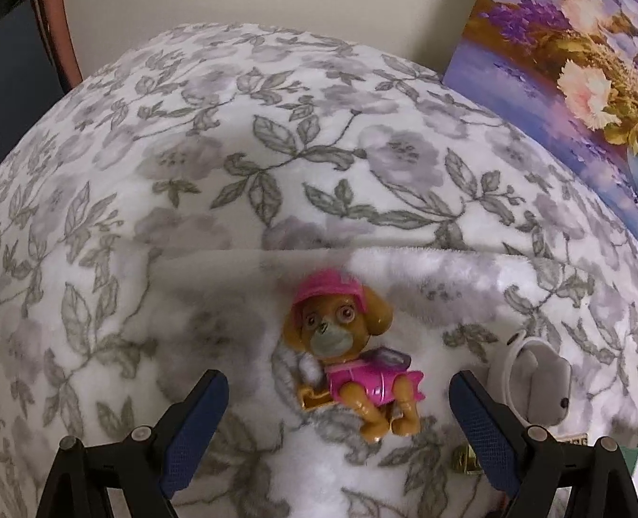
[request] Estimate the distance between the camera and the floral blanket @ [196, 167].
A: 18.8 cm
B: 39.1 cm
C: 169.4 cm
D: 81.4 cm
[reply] A: 18.8 cm
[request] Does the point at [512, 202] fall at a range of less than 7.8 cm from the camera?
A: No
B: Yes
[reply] A: No
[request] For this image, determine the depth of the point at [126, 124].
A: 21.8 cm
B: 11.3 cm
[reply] A: 21.8 cm
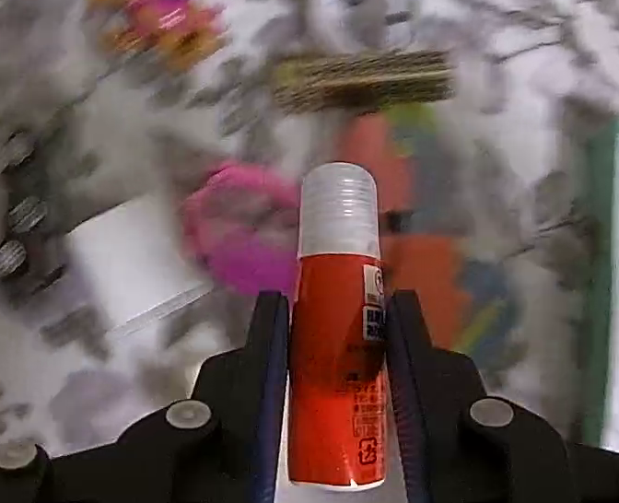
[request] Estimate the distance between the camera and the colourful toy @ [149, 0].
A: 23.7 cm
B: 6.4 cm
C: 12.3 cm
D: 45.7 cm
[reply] A: 23.7 cm
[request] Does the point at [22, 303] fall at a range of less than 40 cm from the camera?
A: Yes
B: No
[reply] A: Yes
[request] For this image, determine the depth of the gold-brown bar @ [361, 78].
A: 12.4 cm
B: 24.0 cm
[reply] B: 24.0 cm
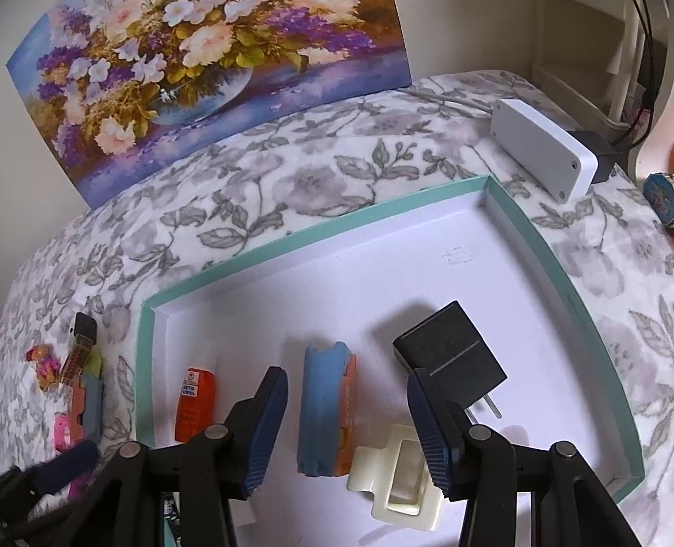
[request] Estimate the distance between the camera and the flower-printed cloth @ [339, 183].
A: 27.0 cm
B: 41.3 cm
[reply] A: 27.0 cm
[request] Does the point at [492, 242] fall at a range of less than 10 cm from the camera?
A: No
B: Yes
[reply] A: No
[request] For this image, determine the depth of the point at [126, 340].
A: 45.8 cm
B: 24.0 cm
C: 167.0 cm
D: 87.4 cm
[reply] B: 24.0 cm
